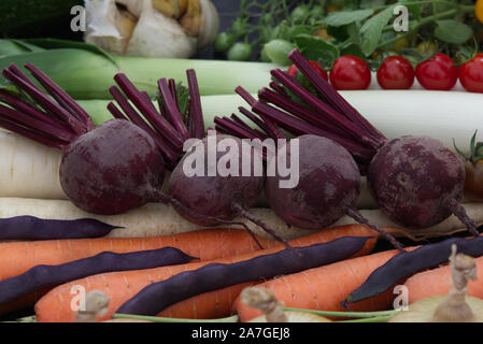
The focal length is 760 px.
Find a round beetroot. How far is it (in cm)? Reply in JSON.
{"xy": [112, 169], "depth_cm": 51.7}
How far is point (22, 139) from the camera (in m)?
0.58
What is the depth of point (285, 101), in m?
0.58
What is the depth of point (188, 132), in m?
0.57
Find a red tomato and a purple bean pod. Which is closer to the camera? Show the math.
Red tomato: at (437, 73), depth ≈ 63.6 cm
Purple bean pod: at (239, 273), depth ≈ 49.5 cm
Comparison: 49.5 < 63.6
Closer: purple bean pod
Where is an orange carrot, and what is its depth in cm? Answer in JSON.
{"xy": [184, 309], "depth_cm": 49.5}
